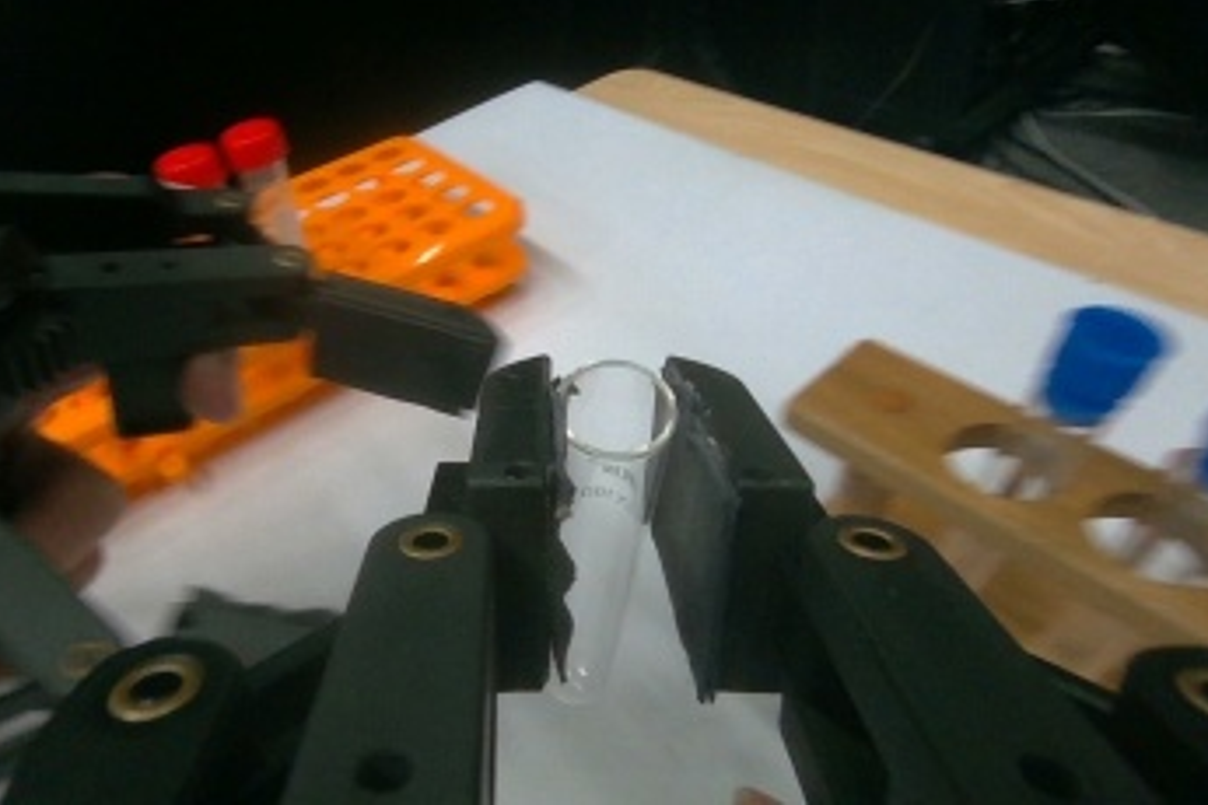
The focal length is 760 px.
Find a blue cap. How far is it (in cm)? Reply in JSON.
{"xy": [1111, 341], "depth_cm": 13.5}
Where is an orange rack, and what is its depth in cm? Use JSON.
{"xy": [411, 222], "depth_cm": 35.7}
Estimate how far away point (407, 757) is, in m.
0.045
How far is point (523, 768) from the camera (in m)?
0.217
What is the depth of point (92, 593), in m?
0.283
